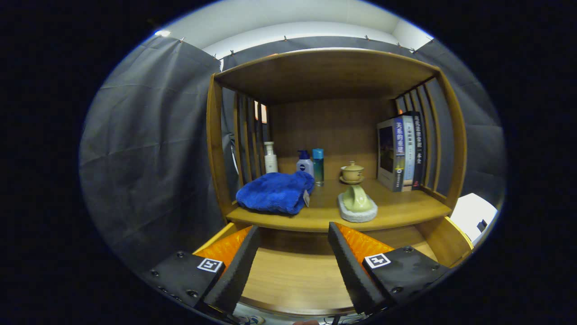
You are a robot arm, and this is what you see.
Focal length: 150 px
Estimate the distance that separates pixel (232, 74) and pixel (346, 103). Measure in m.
0.467 metres

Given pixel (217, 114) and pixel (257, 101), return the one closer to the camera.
Pixel (217, 114)

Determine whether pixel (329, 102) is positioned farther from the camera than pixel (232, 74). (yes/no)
Yes

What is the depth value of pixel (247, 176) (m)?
0.450 metres

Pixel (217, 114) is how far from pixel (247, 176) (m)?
0.236 metres

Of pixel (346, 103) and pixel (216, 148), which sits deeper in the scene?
Pixel (346, 103)

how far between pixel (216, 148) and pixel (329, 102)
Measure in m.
0.501 metres

